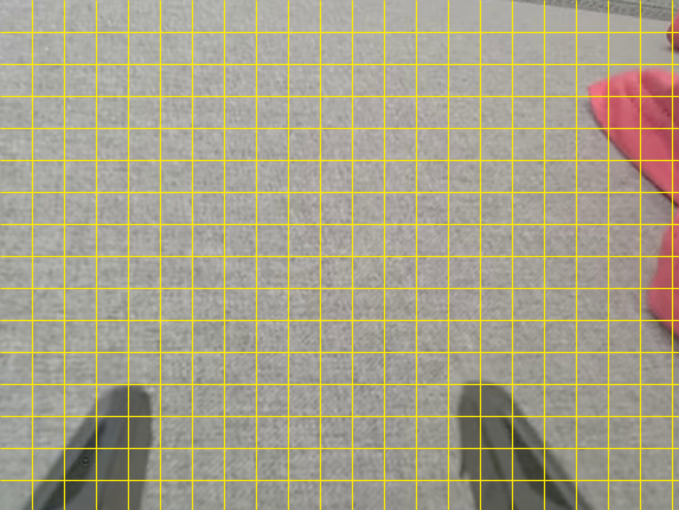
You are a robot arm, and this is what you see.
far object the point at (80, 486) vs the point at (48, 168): The point at (48, 168)
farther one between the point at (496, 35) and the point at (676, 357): The point at (496, 35)
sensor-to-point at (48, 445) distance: 12.4 centimeters
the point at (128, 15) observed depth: 26.8 centimeters
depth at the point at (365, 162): 21.0 centimeters
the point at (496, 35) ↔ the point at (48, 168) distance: 19.1 centimeters
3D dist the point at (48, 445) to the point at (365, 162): 11.6 centimeters
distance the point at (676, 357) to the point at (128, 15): 20.0 centimeters
